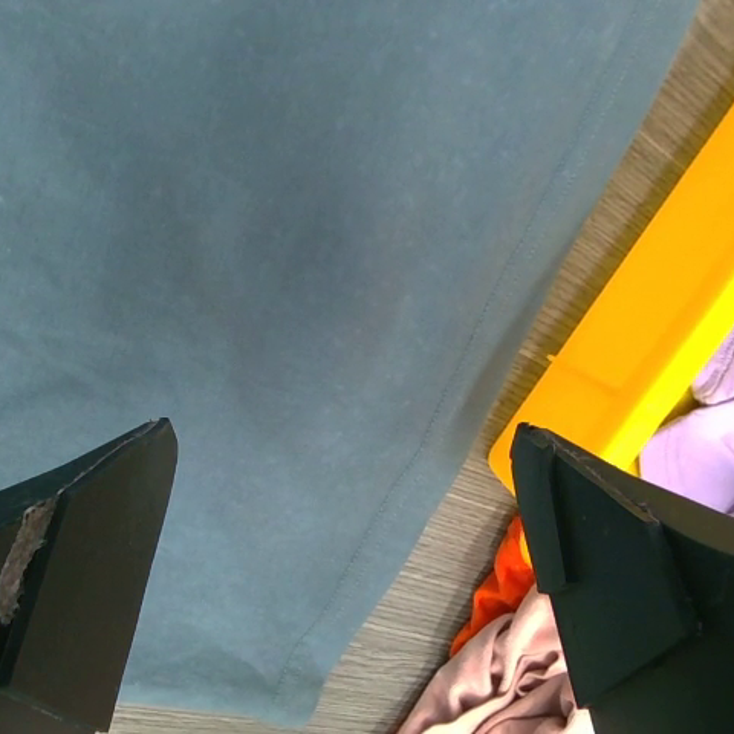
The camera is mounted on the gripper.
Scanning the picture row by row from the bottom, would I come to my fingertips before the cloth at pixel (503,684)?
No.

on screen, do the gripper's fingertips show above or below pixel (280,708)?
The gripper's fingertips appear above pixel (280,708) in the picture.

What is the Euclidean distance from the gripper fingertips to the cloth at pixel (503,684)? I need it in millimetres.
Distance is 159 millimetres.

